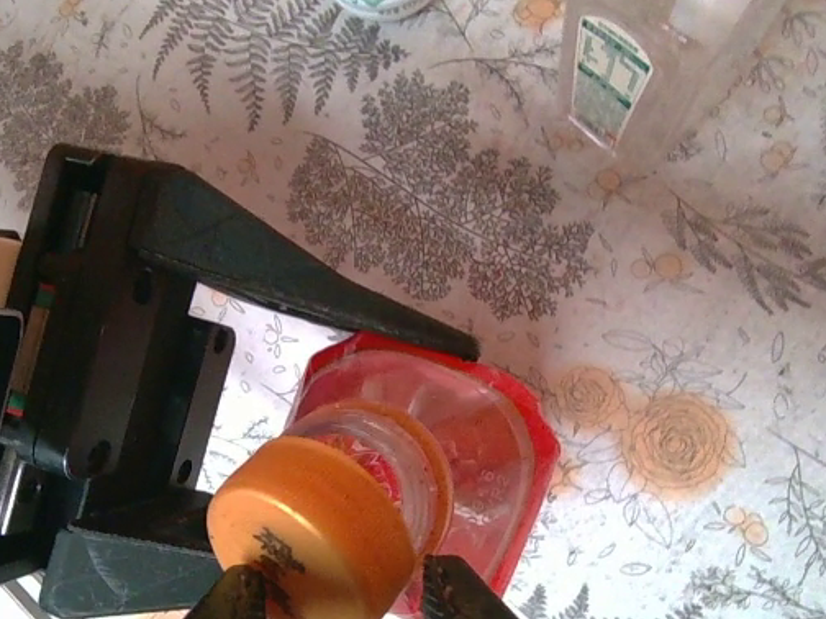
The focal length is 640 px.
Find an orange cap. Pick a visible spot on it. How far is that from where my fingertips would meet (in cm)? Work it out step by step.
Where the fingertips would meet: pixel (346, 589), depth ≈ 9.6 cm
Orange cap: pixel (300, 513), depth ≈ 8.4 cm
Forward = object depth − fingertip depth = 8.4 − 9.6 = -1.2 cm
Right of the fingertips ≈ -0.6 cm
Down from the fingertips ≈ -1.4 cm
Total distance = √(forward² + right² + down²) = √((-1.2)² + (-0.6)² + (-1.4)²) = 1.9 cm
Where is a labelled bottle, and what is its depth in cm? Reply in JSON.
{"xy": [413, 452], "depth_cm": 10.3}
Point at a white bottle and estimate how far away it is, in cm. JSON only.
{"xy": [656, 46], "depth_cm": 20.2}
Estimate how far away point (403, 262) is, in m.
0.314
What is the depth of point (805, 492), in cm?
26.0
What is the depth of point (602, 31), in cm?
21.5
